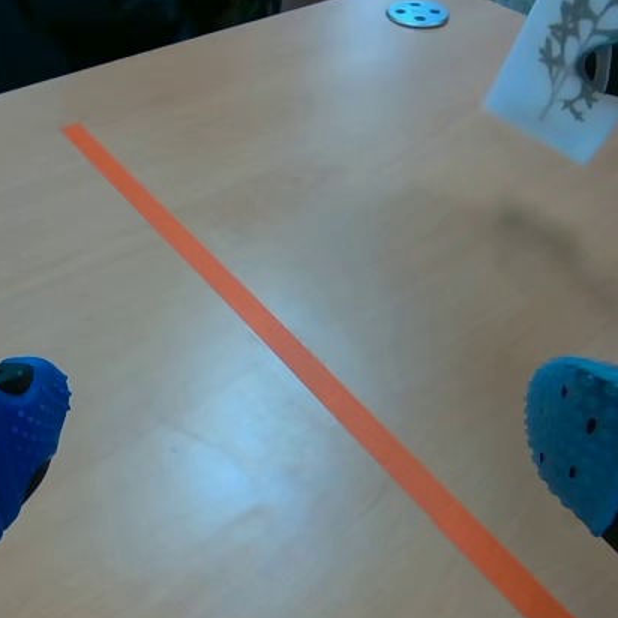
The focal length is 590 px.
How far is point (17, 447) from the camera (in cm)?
9.8
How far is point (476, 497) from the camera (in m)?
0.32
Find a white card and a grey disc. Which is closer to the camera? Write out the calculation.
White card: at (540, 96), depth ≈ 41.5 cm
Grey disc: at (411, 14), depth ≈ 72.9 cm
Comparison: 41.5 < 72.9
Answer: white card
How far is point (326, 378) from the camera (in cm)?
37.2
